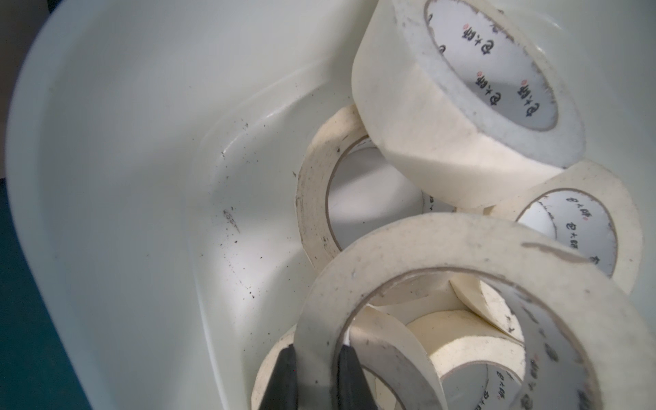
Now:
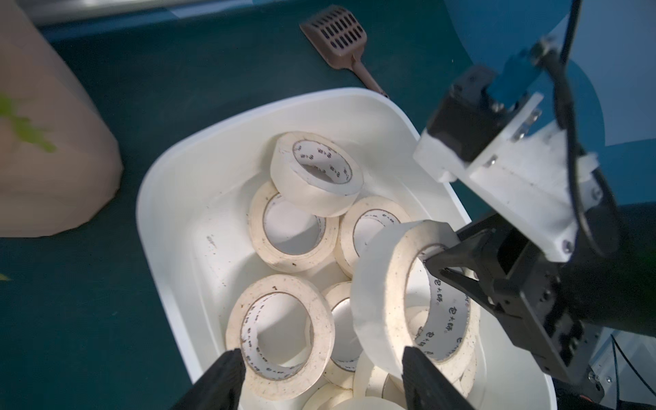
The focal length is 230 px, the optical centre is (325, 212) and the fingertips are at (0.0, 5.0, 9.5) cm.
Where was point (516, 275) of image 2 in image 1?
out of view
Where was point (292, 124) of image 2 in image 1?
out of view
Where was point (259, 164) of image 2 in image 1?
[330, 64]
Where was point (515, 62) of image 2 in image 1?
out of view
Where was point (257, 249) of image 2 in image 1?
[311, 257]
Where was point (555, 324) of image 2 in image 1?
out of view
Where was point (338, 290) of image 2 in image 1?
[458, 347]
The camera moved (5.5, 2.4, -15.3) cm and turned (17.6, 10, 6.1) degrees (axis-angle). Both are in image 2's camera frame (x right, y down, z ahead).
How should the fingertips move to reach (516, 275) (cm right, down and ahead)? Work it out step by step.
Match in image 1: out of view, so can't triangulate
Estimated depth ≈ 12.8 cm
Right of the camera ≈ 10.7 cm
Down from the camera ≈ 3.3 cm
Offset = (right, down, depth) - fingertips = (10.7, 3.3, 12.8) - (0.0, 5.0, 9.5) = (10.7, -1.7, 3.3) cm
Is that point where the fingertips would close? no
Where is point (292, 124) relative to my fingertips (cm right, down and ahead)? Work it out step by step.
Match in image 1: out of view, so can't triangulate
Estimated depth ≈ 27.9 cm
Right of the camera ≈ -3.9 cm
Down from the camera ≈ -10.0 cm
Offset = (right, down, depth) - fingertips = (-3.9, -10.0, 27.9) - (0.0, 5.0, 9.5) = (-3.9, -15.0, 18.4) cm
Is that point where the fingertips would close? no
